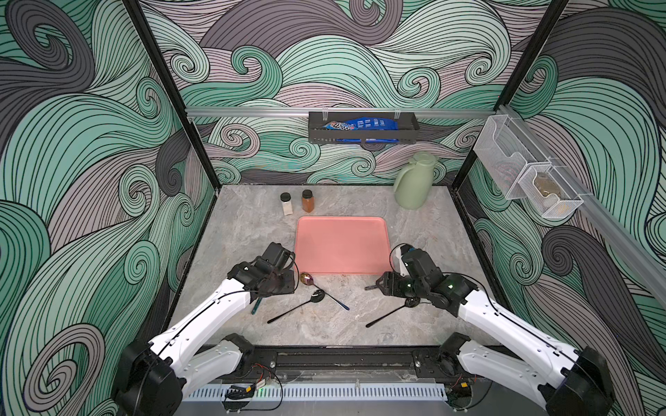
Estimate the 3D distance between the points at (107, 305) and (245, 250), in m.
0.435
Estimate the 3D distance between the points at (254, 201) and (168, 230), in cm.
36.9
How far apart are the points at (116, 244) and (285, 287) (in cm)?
46.8
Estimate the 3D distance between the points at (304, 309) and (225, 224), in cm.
50.7
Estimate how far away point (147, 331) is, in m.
0.794
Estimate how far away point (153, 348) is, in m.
0.407
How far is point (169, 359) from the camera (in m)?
0.401
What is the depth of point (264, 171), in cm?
124.1
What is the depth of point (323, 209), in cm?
114.3
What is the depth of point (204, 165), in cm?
115.2
